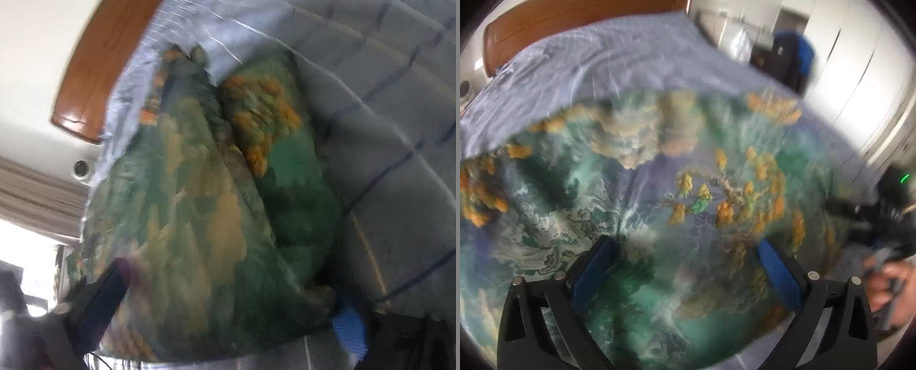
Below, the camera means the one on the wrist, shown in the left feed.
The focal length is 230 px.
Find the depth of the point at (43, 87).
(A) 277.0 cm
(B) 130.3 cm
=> B
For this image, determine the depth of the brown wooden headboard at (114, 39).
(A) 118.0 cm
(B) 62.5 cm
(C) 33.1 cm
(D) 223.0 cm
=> A
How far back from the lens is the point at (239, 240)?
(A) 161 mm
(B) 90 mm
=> B
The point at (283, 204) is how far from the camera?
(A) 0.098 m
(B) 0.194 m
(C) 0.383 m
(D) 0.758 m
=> A
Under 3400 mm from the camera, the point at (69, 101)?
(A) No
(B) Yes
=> B
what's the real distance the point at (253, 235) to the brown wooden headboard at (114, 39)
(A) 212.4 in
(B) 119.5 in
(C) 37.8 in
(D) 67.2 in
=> D
